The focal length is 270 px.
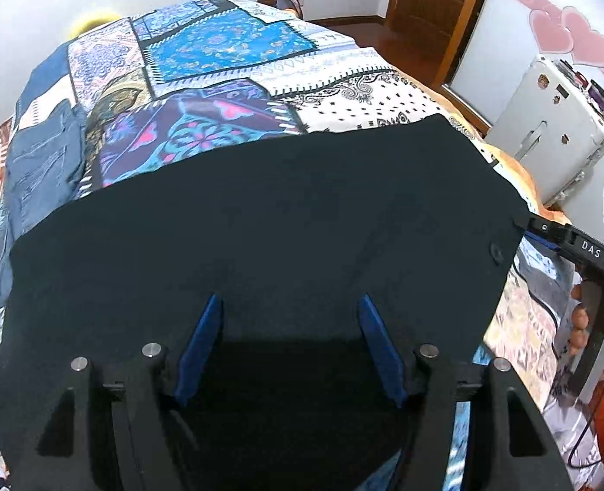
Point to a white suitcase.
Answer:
[551, 124]

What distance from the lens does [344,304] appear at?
5.04 inches

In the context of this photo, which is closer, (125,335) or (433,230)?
(125,335)

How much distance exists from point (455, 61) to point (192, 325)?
147.3cm

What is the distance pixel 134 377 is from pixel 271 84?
0.325 metres

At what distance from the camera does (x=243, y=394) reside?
0.099 meters

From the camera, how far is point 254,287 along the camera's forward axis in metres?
0.124

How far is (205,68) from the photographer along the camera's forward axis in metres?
0.297

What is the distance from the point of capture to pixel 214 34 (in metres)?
0.348

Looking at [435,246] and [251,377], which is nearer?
[251,377]

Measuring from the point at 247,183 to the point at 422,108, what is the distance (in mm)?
282

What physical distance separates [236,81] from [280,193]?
8.79 inches

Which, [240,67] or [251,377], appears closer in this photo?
[251,377]

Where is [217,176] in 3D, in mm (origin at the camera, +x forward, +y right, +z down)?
(155, -52, -42)

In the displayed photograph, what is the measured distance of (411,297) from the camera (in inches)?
5.27

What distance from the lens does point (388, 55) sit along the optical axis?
1.332m

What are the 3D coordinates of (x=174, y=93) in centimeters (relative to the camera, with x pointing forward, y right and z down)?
(24.9, -14.8, -17.6)

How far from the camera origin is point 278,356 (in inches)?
4.42

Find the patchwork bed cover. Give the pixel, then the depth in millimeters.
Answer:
(221, 63), 308 millimeters
